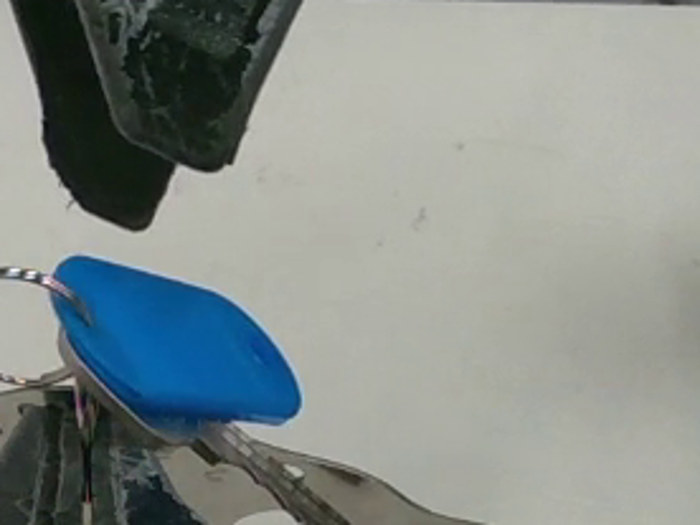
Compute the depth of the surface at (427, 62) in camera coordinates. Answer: About 26.5 inches from the camera.
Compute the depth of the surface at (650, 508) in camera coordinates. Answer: About 17.8 inches from the camera.
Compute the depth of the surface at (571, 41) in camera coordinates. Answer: About 26.4 inches from the camera.
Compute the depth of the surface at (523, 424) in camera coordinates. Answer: About 19.1 inches from the camera.
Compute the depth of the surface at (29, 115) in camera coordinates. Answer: About 26.6 inches from the camera.
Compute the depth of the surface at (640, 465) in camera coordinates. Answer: About 18.3 inches from the camera.
